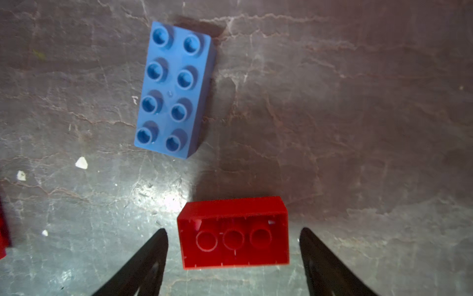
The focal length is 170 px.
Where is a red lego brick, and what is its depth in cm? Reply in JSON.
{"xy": [232, 232], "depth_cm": 10.2}
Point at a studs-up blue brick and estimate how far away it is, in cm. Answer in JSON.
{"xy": [181, 49], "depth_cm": 8.6}
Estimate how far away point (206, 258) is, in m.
0.10
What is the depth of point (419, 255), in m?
0.12
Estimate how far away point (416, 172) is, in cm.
11.0
